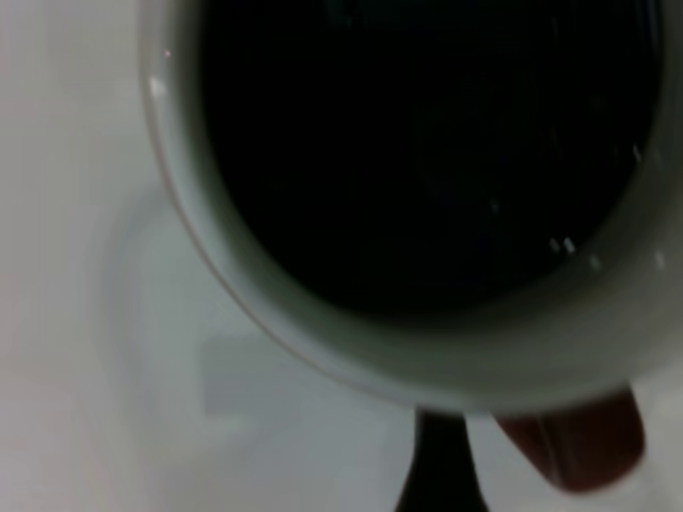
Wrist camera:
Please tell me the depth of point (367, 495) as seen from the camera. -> 0.205 m.
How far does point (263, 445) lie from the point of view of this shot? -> 0.196 m.
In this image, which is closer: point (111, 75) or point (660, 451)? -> Point (111, 75).
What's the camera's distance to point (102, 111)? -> 0.164 m.
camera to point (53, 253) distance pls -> 0.172 m.
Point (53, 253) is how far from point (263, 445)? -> 0.081 m.
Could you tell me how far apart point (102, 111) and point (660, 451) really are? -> 0.201 m.
